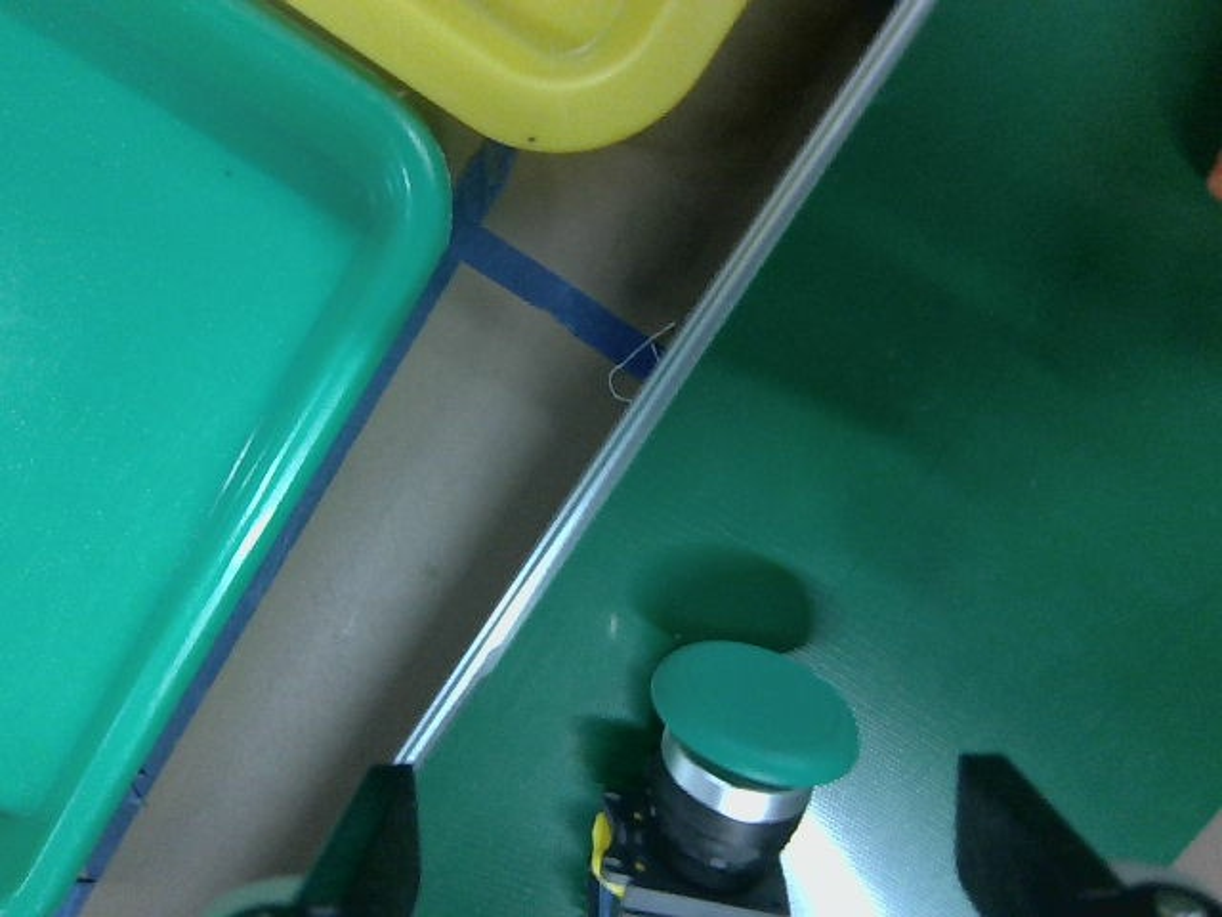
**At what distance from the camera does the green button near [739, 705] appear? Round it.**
roughly 17cm

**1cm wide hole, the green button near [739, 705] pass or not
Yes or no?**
no

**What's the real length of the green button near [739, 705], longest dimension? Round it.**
roughly 4cm

